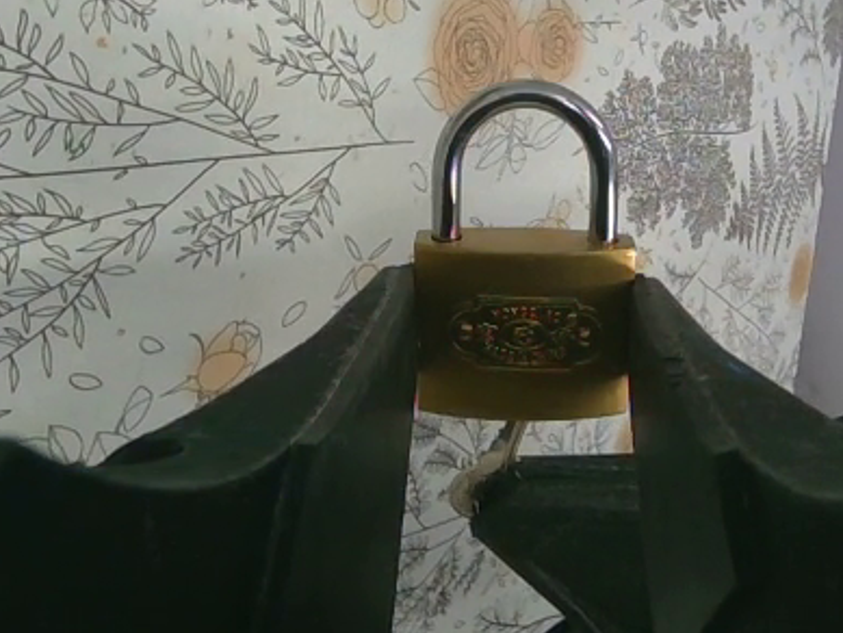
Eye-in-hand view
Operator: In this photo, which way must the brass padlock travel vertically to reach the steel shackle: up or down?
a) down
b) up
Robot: b)
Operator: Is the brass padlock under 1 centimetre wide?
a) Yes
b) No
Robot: b)
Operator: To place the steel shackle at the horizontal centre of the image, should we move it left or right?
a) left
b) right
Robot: a)
